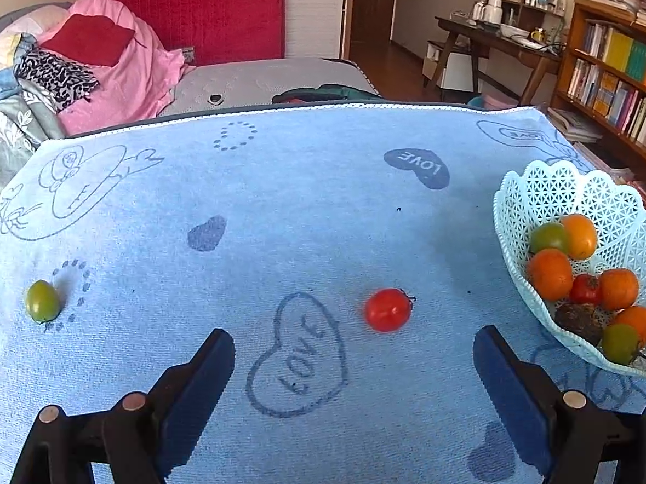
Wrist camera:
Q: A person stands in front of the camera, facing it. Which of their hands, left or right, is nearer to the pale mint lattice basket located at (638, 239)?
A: Left.
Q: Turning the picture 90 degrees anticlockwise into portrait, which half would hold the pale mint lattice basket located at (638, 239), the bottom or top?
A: Top.
